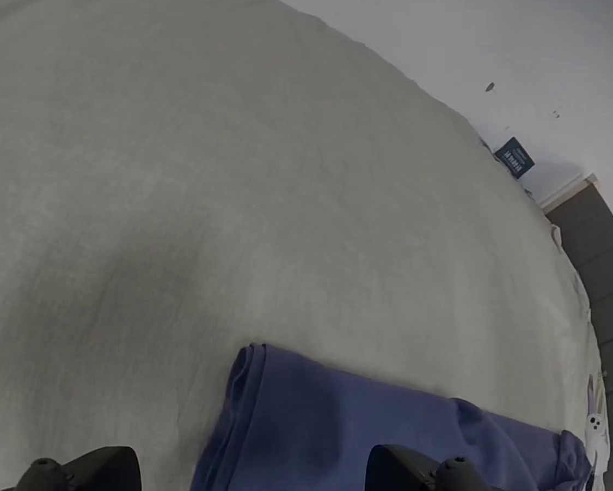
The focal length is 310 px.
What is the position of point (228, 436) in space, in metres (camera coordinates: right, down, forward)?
(-0.031, 0.079, 0.108)

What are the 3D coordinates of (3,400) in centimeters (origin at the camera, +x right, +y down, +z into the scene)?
(-11.8, 5.5, 6.8)

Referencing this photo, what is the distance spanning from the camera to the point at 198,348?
129 mm

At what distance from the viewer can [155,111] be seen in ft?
0.639

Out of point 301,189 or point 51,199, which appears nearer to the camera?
point 51,199

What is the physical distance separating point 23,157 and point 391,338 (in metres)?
0.262

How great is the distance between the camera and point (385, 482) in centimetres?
8.3

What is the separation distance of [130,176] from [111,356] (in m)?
0.103

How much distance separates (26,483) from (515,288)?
552 mm

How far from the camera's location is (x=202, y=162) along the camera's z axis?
191 millimetres

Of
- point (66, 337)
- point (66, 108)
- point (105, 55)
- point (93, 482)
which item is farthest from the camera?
point (105, 55)

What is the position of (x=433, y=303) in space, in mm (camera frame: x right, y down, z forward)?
(111, 46, 254)

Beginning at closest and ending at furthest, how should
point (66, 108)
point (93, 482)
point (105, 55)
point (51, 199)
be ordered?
point (93, 482), point (51, 199), point (66, 108), point (105, 55)

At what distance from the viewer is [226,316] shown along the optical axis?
0.476ft

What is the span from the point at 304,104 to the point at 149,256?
0.795 ft

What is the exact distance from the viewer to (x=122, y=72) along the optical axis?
0.201m

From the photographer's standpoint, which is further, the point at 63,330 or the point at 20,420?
the point at 63,330

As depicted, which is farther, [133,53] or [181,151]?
[133,53]

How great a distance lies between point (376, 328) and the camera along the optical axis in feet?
0.655

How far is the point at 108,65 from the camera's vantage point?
19.9cm

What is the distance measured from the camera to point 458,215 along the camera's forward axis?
392mm

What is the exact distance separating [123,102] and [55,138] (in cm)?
6.0
